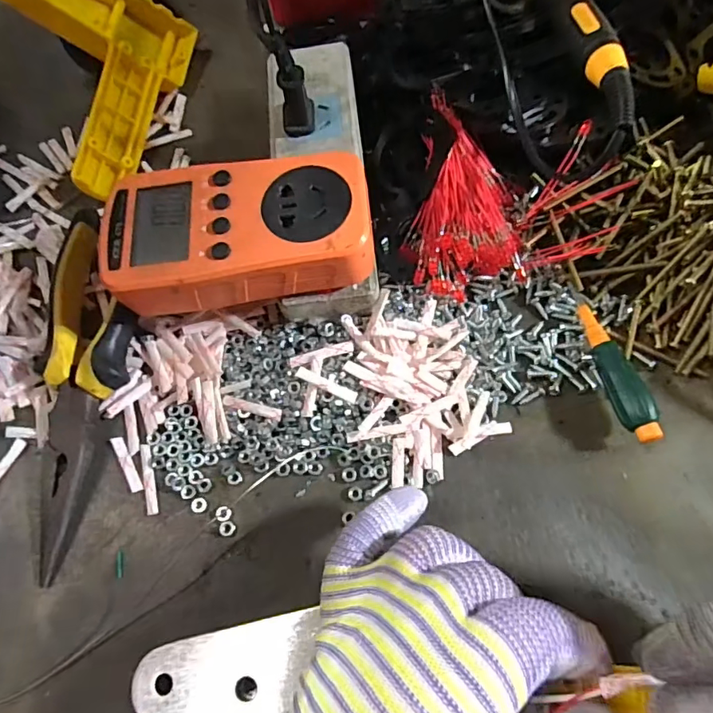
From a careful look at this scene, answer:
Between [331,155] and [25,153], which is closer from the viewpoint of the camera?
[331,155]

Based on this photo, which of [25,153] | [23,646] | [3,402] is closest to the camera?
[23,646]

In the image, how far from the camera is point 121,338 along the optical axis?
266mm

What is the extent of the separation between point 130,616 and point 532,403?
0.222 meters

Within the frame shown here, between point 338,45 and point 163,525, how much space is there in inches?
11.71

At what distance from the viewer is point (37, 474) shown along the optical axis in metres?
0.254

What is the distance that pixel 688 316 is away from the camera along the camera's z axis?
0.273 meters

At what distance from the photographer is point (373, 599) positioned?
174 mm

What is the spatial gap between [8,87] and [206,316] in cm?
24.5

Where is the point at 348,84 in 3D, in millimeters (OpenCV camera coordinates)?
(-5, -164, 303)

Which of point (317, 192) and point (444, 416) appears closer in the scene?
point (317, 192)

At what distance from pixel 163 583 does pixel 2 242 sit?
0.224 metres

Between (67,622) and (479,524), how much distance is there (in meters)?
0.198

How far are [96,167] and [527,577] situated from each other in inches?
13.15

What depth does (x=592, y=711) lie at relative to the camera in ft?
0.533

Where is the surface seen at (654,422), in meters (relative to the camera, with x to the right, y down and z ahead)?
(0.143, 0.032, 0.242)

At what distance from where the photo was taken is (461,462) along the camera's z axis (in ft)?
0.835

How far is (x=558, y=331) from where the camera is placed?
27.7 cm

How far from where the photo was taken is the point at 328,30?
35.7 centimetres

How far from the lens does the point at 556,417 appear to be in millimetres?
266

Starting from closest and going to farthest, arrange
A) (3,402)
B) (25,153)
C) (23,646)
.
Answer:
(23,646), (3,402), (25,153)

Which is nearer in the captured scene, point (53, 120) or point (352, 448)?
point (352, 448)

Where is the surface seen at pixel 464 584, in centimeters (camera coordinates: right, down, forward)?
(3.6, 7.6, 16.6)
